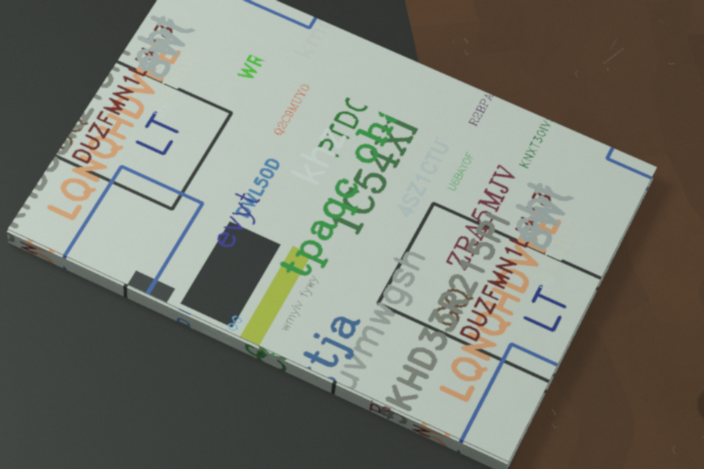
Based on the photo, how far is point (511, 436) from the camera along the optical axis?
1054 millimetres

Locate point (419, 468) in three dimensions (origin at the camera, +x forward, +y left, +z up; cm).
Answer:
(105.6, -2.8, -9.8)

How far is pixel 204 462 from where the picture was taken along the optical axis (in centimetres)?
105.1

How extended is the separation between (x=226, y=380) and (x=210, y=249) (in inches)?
2.34

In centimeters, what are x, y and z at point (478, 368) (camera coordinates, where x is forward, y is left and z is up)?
(106.8, -5.4, -5.7)

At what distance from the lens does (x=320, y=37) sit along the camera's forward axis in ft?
3.765

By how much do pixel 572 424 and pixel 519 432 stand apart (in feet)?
0.092

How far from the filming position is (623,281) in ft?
3.629

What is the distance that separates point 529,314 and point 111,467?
0.626 feet

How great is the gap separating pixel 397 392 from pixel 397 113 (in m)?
0.139

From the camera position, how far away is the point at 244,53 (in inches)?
44.91

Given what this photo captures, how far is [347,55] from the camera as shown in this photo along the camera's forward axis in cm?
114.4

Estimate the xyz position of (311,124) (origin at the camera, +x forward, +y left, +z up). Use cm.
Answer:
(112.4, 1.8, 4.9)

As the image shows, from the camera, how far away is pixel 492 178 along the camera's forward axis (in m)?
1.116

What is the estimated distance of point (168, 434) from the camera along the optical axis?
105.7cm

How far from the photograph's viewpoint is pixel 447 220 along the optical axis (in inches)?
43.45

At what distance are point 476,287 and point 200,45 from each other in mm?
172

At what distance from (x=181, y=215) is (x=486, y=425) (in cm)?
16.3
